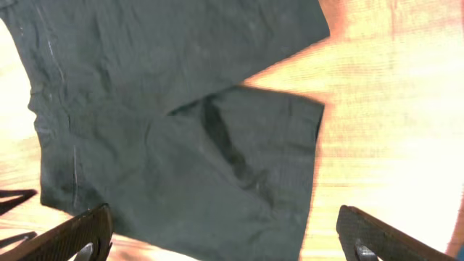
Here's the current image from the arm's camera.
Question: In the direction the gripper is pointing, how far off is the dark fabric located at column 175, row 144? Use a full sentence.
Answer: The forward distance from the fingertips along the approach axis to the dark fabric is 10.0 inches.

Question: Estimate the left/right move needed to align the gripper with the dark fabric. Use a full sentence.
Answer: The left/right displacement of the dark fabric relative to the tool tip is 3.4 inches left.

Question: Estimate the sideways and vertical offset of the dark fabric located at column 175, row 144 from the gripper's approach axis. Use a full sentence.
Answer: It's 3.4 inches left and 4.1 inches down in the gripper's frame.

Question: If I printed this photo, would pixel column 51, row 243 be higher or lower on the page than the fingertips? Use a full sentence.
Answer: Pixel column 51, row 243 is lower in the photo.

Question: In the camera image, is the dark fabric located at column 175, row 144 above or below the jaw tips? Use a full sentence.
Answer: The dark fabric located at column 175, row 144 appears above the jaw tips in the camera image.

